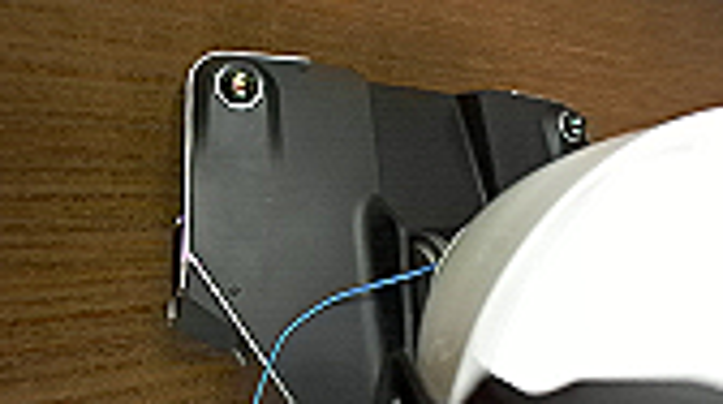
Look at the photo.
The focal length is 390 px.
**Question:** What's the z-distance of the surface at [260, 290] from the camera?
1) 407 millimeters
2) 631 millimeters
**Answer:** 1

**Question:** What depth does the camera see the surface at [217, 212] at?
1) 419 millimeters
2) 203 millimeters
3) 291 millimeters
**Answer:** 1

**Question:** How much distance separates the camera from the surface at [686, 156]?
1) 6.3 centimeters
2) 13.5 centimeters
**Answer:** 2

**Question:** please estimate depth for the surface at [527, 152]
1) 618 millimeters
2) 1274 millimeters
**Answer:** 1

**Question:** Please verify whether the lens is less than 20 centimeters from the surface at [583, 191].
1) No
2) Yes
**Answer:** 2

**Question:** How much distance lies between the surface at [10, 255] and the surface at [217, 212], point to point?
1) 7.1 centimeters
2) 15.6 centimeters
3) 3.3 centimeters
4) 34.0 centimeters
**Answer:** 4

